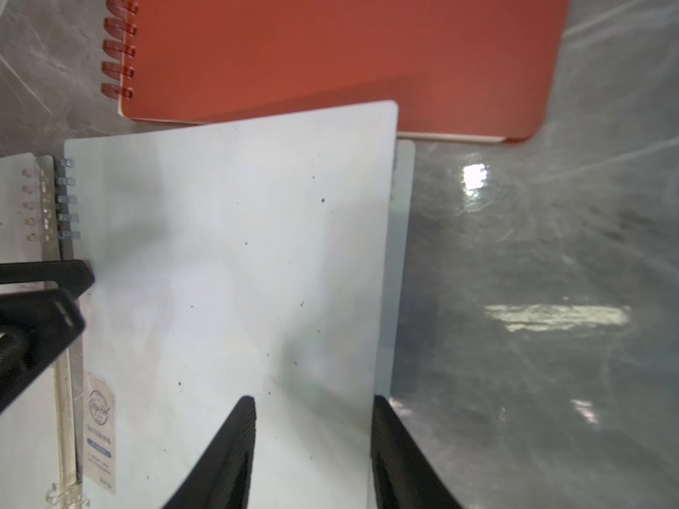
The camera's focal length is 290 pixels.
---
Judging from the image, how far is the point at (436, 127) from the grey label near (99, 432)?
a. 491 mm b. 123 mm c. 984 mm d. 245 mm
d. 245 mm
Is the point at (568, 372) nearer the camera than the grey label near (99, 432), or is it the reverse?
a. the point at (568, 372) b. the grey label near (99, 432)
a. the point at (568, 372)
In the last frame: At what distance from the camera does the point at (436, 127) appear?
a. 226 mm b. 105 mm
b. 105 mm
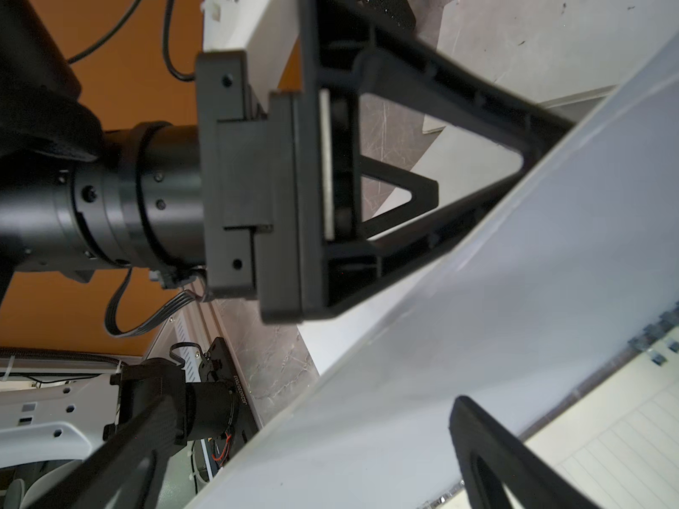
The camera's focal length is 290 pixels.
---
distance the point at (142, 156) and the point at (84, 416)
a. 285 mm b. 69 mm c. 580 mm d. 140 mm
a. 285 mm
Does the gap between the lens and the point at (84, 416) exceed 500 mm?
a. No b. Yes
a. No
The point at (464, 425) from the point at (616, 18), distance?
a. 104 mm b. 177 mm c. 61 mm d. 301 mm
d. 301 mm
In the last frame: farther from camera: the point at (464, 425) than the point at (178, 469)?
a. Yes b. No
b. No
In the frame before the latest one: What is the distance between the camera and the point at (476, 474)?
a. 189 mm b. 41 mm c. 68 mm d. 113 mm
d. 113 mm
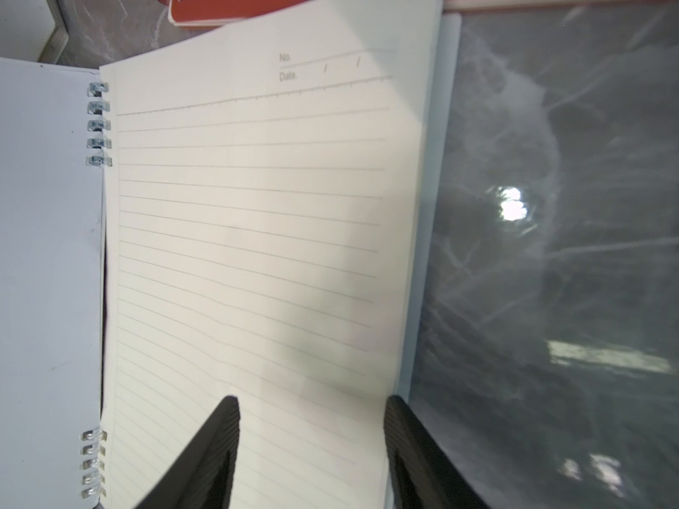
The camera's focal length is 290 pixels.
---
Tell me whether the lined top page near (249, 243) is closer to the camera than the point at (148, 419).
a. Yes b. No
a. Yes
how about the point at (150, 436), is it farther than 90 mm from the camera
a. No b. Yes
b. Yes
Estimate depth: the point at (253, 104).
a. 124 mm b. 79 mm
a. 124 mm
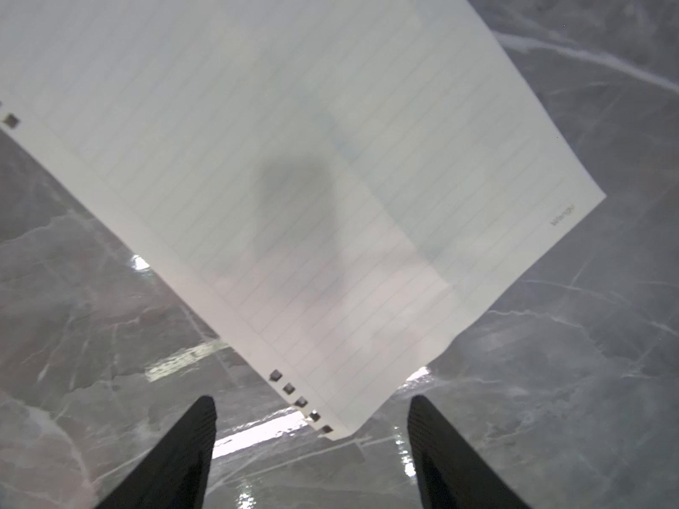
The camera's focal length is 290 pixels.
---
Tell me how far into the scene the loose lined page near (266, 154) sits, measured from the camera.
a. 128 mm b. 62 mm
a. 128 mm
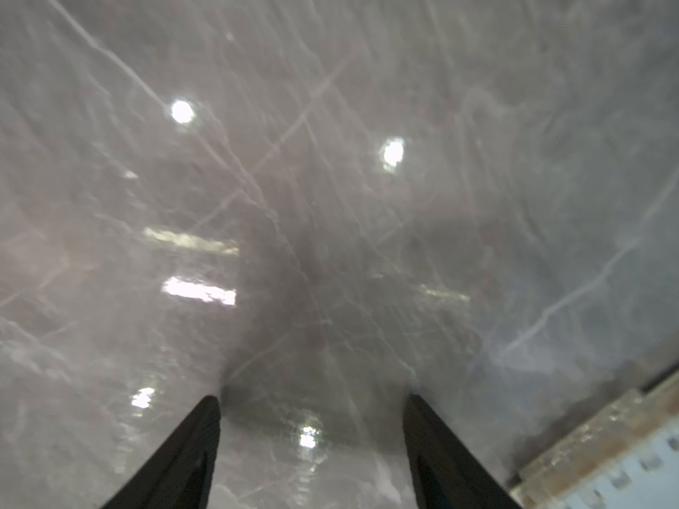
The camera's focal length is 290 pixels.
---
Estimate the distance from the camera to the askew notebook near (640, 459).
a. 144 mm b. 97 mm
b. 97 mm
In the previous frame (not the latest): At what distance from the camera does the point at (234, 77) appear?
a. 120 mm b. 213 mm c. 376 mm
a. 120 mm
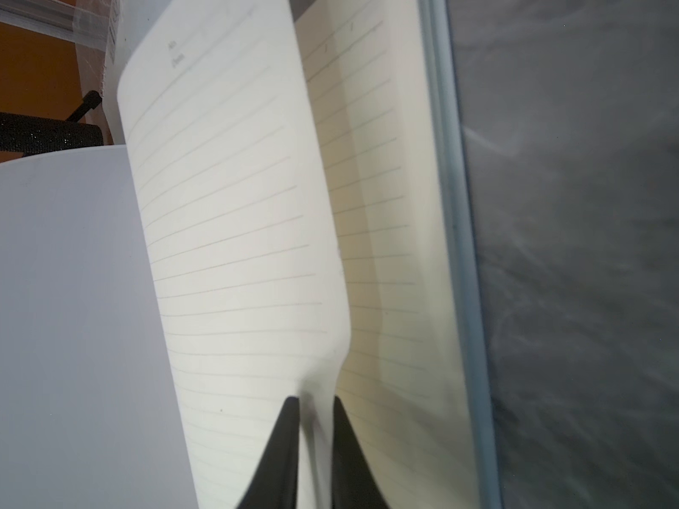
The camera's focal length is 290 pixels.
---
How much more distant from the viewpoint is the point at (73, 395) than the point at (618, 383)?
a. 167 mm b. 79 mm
b. 79 mm
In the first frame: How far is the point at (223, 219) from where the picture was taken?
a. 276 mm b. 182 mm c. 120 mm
c. 120 mm
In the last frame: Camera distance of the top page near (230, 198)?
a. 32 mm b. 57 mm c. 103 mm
c. 103 mm
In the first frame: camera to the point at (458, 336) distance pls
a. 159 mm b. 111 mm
b. 111 mm
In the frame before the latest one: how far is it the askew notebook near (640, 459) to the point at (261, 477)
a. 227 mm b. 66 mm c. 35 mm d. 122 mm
d. 122 mm
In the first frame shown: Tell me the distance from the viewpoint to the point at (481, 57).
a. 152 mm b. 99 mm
b. 99 mm
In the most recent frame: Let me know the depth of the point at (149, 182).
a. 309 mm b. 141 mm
b. 141 mm
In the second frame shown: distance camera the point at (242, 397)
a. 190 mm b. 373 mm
b. 373 mm
